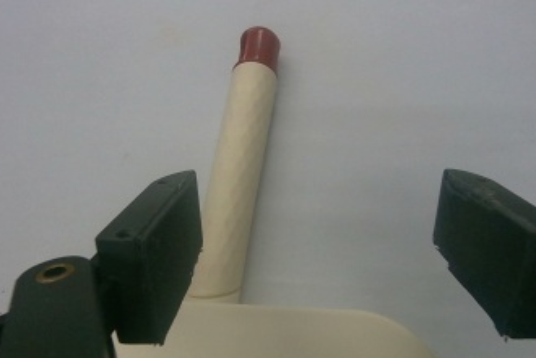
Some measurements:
width of the brush handle?

around 2.1 centimetres

What distance separates the brush handle from the camera?

around 15.8 centimetres

